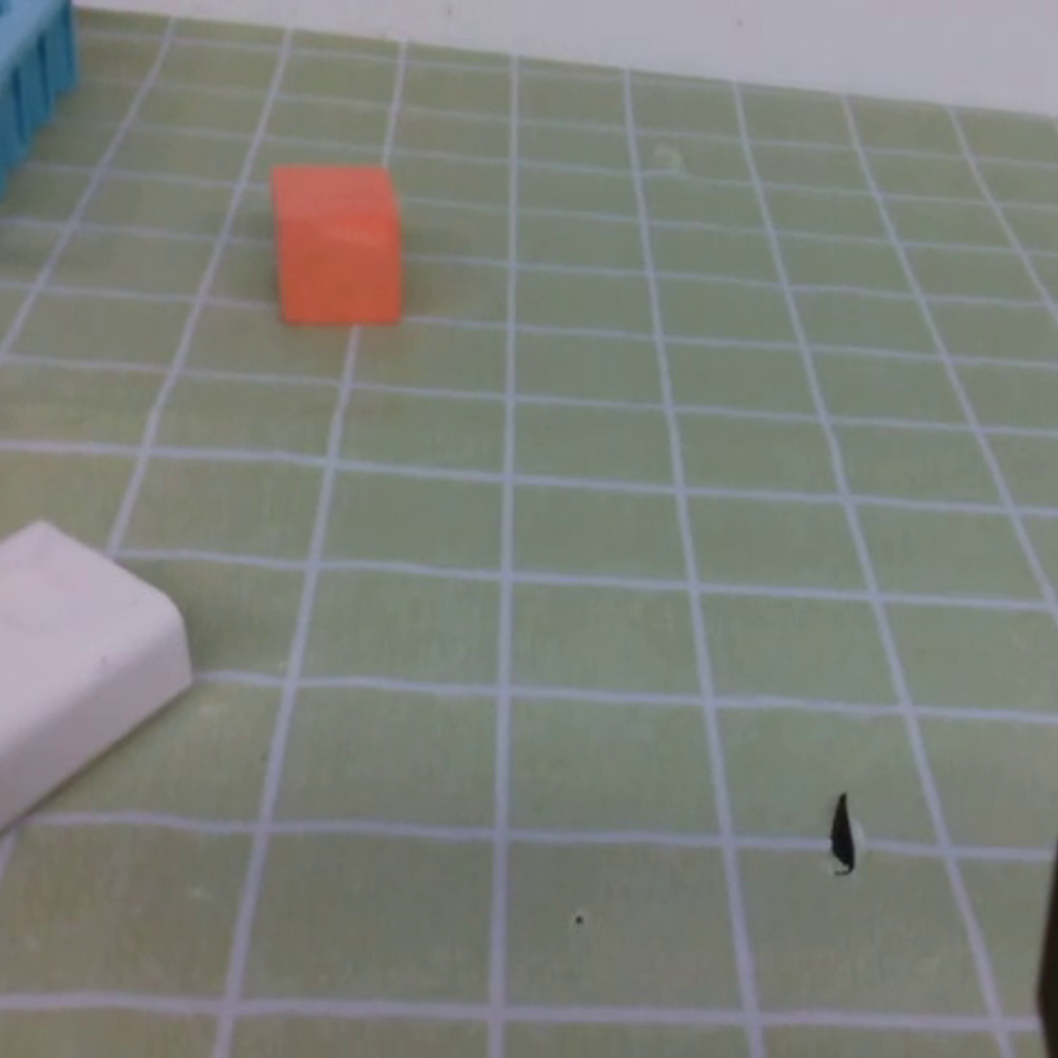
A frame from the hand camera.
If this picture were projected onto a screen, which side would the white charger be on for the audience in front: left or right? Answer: left
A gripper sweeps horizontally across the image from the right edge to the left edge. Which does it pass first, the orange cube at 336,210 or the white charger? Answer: the orange cube
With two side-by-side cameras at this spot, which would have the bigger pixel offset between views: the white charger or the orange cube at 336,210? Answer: the white charger
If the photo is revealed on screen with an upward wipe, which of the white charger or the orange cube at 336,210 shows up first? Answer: the white charger
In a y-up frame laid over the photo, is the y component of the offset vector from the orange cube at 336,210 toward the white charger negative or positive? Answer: negative
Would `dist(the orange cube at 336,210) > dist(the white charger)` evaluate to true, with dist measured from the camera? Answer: yes
